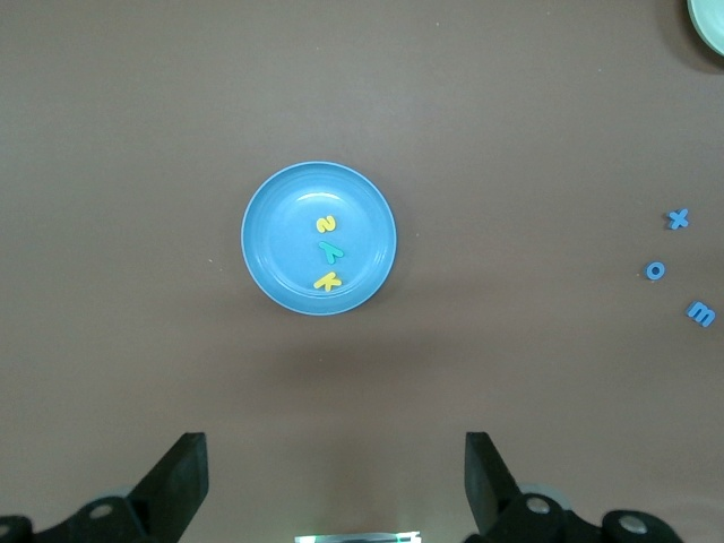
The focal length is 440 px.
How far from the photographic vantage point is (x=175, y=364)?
2.007ft

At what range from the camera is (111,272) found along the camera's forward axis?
584 millimetres

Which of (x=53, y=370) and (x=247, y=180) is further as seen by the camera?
(x=53, y=370)

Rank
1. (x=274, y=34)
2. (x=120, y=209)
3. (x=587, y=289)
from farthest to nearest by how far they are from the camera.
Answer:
(x=587, y=289) > (x=120, y=209) > (x=274, y=34)

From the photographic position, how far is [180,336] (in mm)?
604

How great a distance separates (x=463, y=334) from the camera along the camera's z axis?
61.3 cm

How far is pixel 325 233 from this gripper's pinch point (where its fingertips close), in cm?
42.9

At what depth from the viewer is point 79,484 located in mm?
644

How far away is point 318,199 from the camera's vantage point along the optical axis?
567 millimetres

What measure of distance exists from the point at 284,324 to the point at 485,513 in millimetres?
503

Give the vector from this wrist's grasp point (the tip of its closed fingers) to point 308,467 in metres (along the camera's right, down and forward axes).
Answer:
(-0.075, 0.221, 0.483)

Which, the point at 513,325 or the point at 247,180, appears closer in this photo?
the point at 247,180

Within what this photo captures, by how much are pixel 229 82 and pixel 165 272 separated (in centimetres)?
26.0

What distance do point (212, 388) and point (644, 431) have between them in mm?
640

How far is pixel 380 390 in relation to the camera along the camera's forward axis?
2.055ft

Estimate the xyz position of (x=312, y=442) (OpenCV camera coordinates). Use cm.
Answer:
(-7.7, 24.3, 63.9)

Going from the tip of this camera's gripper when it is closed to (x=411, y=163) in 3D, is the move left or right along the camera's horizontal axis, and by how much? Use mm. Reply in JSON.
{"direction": "right", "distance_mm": 70}

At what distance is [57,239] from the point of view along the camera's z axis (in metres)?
0.57

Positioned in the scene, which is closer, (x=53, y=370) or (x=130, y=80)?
(x=130, y=80)

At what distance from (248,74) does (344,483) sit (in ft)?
1.92

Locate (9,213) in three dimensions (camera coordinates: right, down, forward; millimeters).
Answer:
(-464, -82, 566)

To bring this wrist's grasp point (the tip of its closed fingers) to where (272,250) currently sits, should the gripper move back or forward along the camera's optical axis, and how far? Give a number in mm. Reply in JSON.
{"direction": "forward", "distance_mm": 412}

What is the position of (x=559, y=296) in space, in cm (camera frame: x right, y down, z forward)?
(26.9, 2.8, 60.7)

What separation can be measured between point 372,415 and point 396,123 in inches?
15.91

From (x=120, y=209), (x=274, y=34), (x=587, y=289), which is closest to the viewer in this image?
(x=274, y=34)

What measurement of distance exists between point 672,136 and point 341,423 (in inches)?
23.40

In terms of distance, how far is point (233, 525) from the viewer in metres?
0.66
